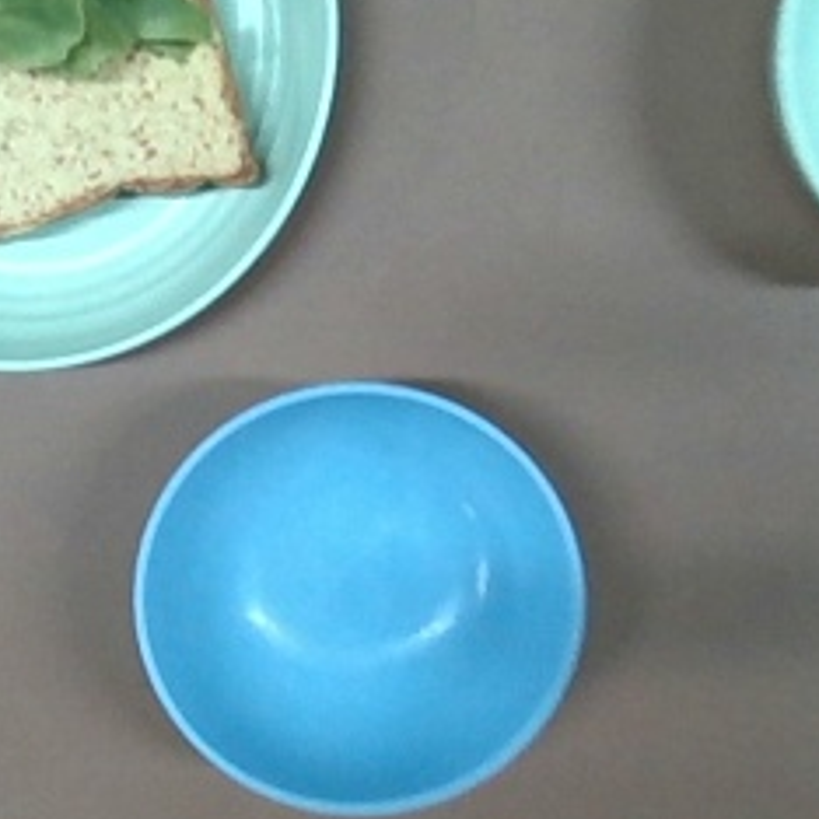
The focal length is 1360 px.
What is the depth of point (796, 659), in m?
0.468
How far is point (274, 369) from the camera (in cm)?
44.6
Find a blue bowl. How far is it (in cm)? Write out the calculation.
Position in the image: (362, 593)
Edges: (134, 598), (586, 598)
Apparent span = 586 - 134 = 452 px
Real span ≈ 13.7 cm
Distance = focal length * real span / apparent span = 1360 * 13.7 / 452 = 41.2 cm
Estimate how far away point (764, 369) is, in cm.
44.5
